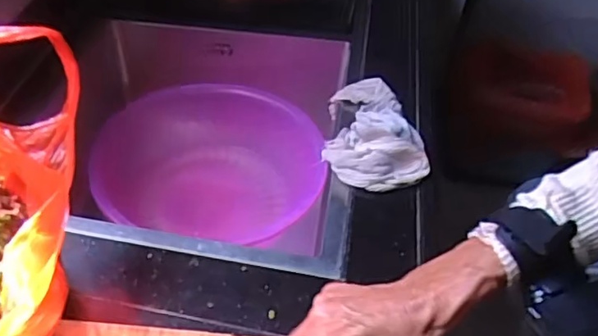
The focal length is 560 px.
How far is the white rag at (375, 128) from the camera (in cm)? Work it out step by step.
Edges: (375, 77), (375, 192)
Actual size: about 14.6 cm
Size in the image = 192 - 77 = 115 px
Distance from the camera = focal length * actual size / size in the image = 560 * 14.6 / 115 = 71.1 cm
